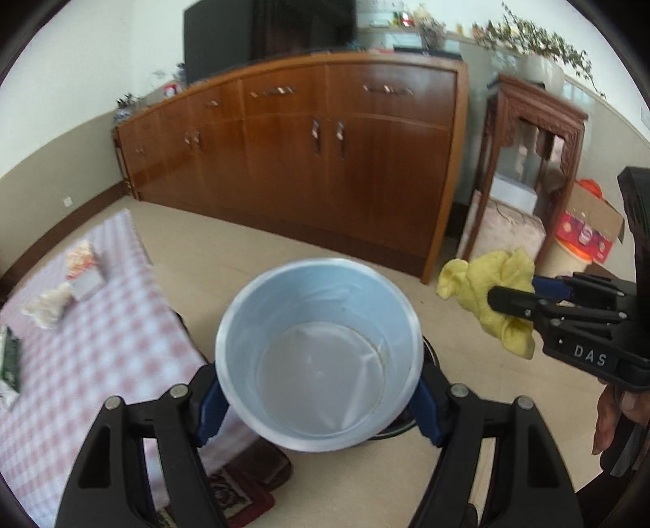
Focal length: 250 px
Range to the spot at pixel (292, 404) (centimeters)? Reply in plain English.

In this image, the depth of the spot at pixel (292, 404) is roughly 11.0 cm.

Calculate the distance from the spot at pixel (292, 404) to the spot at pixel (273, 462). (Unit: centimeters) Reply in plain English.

The spot at pixel (292, 404) and the spot at pixel (273, 462) are 33.7 cm apart.

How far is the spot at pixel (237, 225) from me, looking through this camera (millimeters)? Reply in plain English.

Seen from the camera, the spot at pixel (237, 225) lies at a depth of 1241 mm.

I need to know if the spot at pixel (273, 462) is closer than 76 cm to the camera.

Yes

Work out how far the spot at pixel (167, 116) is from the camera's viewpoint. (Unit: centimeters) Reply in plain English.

The camera sees the spot at pixel (167, 116) at a depth of 98.3 cm.

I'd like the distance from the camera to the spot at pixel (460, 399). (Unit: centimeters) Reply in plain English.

From where the picture was taken, the spot at pixel (460, 399) is about 6.9 cm away.

